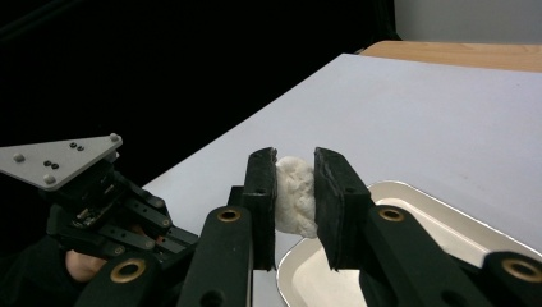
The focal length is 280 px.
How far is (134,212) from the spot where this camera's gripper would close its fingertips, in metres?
0.179

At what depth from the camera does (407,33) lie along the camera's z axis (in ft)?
4.186

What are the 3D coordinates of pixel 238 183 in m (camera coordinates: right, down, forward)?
(-0.045, 0.043, 0.393)

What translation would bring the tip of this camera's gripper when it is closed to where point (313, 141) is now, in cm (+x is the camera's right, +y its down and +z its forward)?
(5.3, -2.3, 28.4)

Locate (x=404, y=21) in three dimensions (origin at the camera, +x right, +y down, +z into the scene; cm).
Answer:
(60.9, -59.9, 125.2)

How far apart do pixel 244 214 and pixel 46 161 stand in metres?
0.202

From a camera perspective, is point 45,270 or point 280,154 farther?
point 280,154

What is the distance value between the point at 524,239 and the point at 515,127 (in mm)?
127

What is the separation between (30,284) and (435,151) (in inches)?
16.85

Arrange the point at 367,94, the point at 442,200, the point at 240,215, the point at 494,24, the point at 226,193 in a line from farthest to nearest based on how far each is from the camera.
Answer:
1. the point at 494,24
2. the point at 367,94
3. the point at 226,193
4. the point at 442,200
5. the point at 240,215

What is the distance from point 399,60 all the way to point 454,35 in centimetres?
88.5

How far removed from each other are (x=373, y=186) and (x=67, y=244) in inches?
10.55

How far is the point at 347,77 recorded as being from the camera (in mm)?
506

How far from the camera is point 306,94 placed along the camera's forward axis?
524 millimetres

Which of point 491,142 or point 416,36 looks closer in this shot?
point 491,142

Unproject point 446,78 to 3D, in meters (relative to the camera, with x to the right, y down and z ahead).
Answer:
(0.238, -0.100, 0.372)

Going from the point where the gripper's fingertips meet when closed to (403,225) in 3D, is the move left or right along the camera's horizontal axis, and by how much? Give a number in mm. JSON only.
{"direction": "right", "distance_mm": 22}

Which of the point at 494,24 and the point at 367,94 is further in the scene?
the point at 494,24

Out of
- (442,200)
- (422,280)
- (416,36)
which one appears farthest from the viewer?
(416,36)

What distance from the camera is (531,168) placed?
0.755ft

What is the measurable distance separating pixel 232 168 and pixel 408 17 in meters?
1.214

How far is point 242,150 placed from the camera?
0.463m

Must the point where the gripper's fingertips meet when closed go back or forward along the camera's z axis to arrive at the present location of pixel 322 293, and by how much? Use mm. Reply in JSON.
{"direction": "forward", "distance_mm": 112}

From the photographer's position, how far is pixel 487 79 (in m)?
0.333

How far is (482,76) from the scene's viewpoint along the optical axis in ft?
1.125

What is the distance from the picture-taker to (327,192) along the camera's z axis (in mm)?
81

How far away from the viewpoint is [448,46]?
1.517ft
